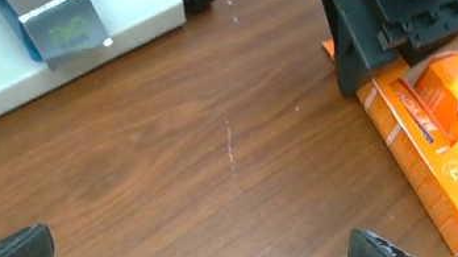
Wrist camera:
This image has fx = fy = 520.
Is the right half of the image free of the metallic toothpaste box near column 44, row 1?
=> yes
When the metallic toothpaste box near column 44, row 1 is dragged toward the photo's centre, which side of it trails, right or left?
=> left
